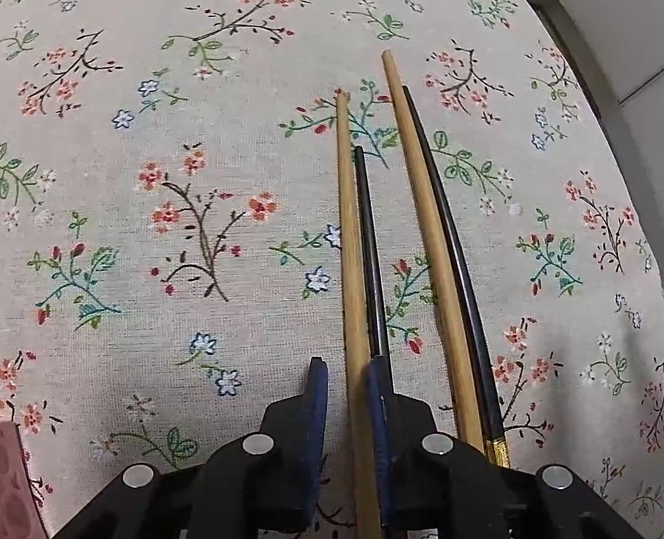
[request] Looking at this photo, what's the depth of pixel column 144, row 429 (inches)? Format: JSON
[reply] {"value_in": 4.4}
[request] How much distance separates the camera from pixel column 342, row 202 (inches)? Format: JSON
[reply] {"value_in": 5.7}
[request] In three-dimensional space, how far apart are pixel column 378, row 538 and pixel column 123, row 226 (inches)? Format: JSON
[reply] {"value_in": 5.6}
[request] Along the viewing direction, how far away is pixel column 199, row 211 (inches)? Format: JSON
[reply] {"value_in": 5.3}
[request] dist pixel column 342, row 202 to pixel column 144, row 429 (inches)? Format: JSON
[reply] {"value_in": 4.3}
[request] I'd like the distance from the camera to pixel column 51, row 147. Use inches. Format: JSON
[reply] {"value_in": 4.9}
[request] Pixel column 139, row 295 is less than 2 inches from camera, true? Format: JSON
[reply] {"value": false}
